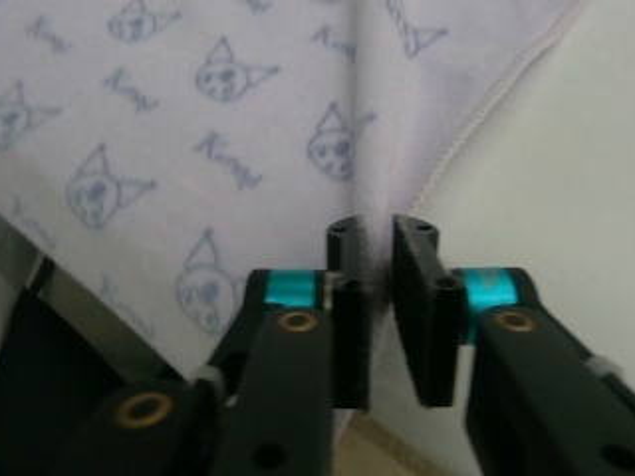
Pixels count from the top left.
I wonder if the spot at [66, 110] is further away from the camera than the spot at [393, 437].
Yes.
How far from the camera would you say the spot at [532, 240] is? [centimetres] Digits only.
11.8
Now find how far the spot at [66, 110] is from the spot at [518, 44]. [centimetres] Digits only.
16.1
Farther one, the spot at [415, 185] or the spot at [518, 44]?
spot at [518, 44]
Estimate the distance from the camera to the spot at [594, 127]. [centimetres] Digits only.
13.2
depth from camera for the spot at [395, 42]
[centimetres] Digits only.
14.4
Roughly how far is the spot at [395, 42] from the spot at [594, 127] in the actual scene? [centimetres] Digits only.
7.0
